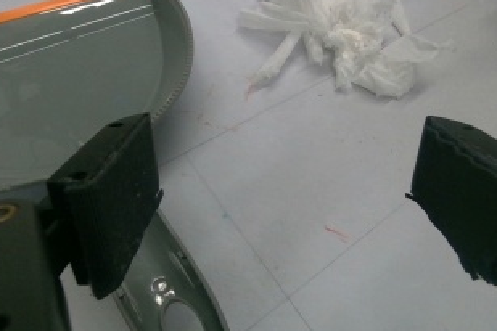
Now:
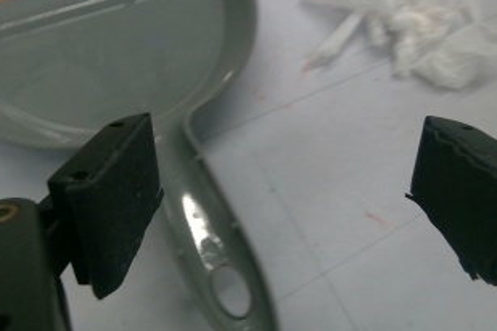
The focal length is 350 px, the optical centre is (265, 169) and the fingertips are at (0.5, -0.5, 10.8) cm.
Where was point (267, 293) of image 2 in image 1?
[223, 327]
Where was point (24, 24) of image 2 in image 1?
out of view
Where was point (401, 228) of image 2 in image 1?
[362, 240]
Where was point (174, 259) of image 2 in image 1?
[117, 302]
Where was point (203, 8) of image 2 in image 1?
[141, 40]
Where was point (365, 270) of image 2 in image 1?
[332, 288]
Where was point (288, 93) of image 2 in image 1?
[234, 116]
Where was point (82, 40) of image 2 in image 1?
[21, 79]
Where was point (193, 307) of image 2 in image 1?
out of view
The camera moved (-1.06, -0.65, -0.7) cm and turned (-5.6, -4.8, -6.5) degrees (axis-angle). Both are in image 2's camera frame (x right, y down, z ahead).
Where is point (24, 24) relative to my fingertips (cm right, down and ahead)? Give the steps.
In image 1: out of view, so can't triangulate
Estimated depth: about 20.5 cm
Right of the camera: about -14.3 cm
Down from the camera: about -8.6 cm
From the fingertips = (right, down, depth) - fingertips = (-14.3, -8.6, 20.5) - (0.5, -0.5, 10.8) = (-14.8, -8.1, 9.7) cm
Would closing now pinch that exact spot? no
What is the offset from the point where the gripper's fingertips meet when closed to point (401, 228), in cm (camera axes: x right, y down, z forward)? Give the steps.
In image 1: (362, 240)
Lens distortion: small
With the camera's turn undone = (362, 240) rotated by (5.6, 4.8, 6.5) degrees = (386, 219)
Disparity in x = 386 - 401 = -15 px
Pixels from centre = 386 - 265 = 121 px
Depth = (focal length * move right - pixels from centre * move ahead) / disparity = (350 * (-1.06) - 121 * (-0.7)) / (-15) = (-371 - (-84.7)) / (-15) = -286.3 / (-15) = 19.1 cm
Right of the camera = (x - centre x) * depth / focal length = (401 - 265) * 19.1 / 350 = 7.4 cm
Down from the camera = (y - centre y) * depth / focal length = (228 - 169) * 19.1 / 350 = 3.2 cm
From the fingertips = (right, down, depth) - fingertips = (7.4, 3.2, 19.1) - (0.5, -0.5, 10.8) = (6.9, 3.7, 8.3) cm
Would closing now pinch that exact spot? no
